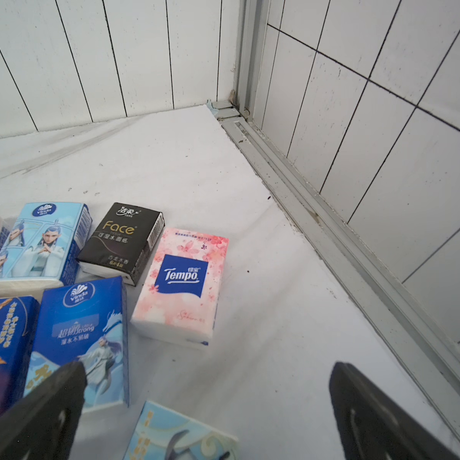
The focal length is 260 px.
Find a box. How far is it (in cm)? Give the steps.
Position in the image: (81, 331)
Edge pixels: (33, 345), (126, 343)
Span in the image = sqrt((126 - 33)^2 + (345 - 343)^2) = 93 px
Actual span ≈ 5.2 cm
Distance = focal length * actual span / span in the image = 260 * 5.2 / 93 = 14.5 cm
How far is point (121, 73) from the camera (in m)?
0.36
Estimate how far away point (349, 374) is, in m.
0.09
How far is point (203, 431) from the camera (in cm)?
13.0
